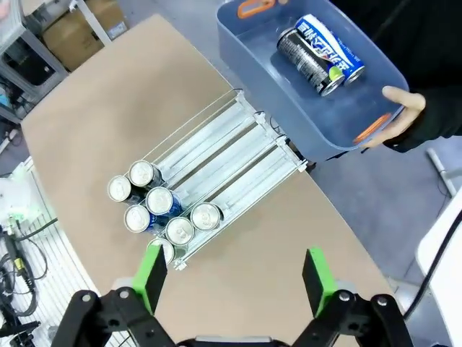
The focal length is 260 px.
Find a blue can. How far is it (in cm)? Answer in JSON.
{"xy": [162, 202], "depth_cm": 46.0}
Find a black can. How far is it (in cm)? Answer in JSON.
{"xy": [120, 191], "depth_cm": 48.2}
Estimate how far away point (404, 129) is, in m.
0.334
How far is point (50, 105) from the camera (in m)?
0.666
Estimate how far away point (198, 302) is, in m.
0.559
